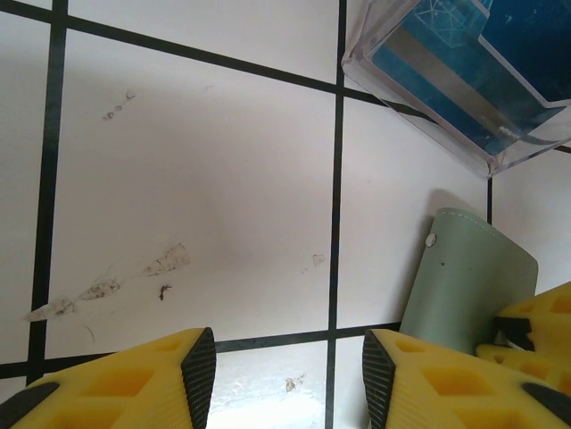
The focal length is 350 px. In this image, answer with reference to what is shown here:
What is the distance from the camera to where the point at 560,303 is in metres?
0.14

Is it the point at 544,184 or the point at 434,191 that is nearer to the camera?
the point at 434,191

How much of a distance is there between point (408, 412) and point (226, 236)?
8.0 centimetres

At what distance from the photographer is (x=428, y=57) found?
13.9 cm

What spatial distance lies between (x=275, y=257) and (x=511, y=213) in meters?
0.15

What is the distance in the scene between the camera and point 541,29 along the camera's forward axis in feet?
0.42

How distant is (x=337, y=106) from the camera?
0.479ft

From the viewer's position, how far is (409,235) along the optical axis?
6.39 inches

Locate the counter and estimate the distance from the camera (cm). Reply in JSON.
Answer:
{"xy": [178, 179], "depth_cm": 11.7}

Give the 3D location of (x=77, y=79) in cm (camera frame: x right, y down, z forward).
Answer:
(-6.2, -4.1, 10.4)

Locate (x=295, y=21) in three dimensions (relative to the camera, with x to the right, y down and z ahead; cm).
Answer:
(0.5, -7.7, 13.8)

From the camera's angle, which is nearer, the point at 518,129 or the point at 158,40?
the point at 158,40

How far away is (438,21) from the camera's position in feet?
0.42

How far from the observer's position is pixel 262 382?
0.422 feet

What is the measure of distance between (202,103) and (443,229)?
0.373 ft

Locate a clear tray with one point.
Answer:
[419,121]

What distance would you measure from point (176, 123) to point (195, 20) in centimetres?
3.7

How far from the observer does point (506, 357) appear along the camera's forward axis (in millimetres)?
138

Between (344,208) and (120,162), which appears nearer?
(120,162)
